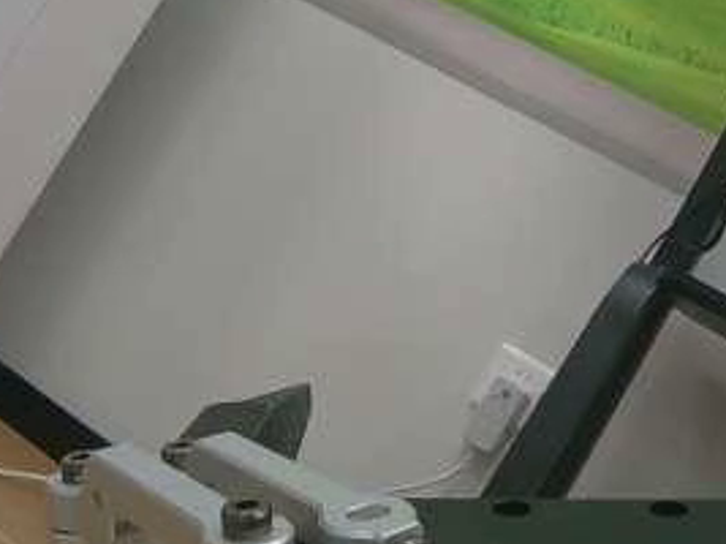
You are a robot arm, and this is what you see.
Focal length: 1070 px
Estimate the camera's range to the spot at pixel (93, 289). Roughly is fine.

59 in.

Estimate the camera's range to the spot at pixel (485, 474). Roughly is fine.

50 in.

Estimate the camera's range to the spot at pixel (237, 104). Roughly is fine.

57 in.

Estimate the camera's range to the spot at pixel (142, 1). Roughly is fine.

49 in.

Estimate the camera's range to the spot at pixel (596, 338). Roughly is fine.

40 in.

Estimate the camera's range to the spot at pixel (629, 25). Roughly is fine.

51 in.

